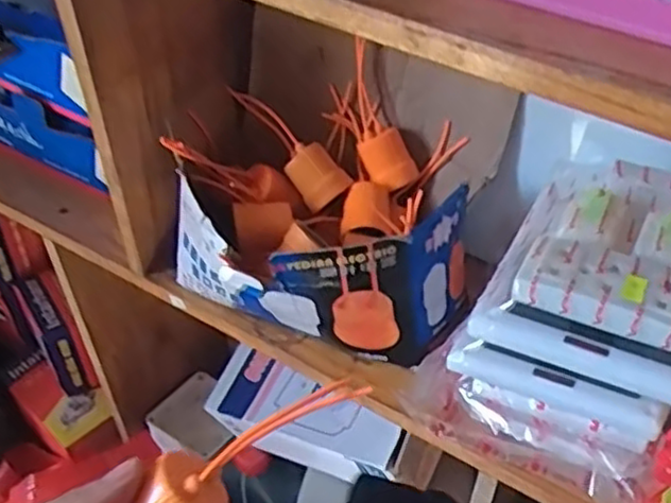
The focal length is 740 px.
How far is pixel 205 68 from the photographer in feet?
2.043

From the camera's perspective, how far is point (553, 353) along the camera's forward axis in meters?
0.434

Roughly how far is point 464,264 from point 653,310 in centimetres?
25.0

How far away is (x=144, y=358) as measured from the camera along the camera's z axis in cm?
95.5

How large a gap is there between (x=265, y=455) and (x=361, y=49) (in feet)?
1.537

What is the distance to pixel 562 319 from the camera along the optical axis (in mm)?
419

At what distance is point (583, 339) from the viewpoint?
0.421 meters

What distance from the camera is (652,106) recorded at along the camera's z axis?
0.328 meters

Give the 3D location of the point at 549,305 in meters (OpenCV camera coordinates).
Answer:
(0.124, 0.033, 0.419)

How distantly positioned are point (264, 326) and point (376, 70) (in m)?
0.231

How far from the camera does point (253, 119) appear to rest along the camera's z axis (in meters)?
0.692

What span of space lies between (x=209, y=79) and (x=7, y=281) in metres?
0.551

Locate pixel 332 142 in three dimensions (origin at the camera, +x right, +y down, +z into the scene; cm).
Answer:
(0.0, -9.0, 67.9)

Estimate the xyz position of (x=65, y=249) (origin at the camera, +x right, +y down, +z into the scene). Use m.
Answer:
(-0.269, 0.005, 0.768)

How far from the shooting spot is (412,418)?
554 mm

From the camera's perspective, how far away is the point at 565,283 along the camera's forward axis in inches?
16.39

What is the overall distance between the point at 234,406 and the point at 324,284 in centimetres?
29.5
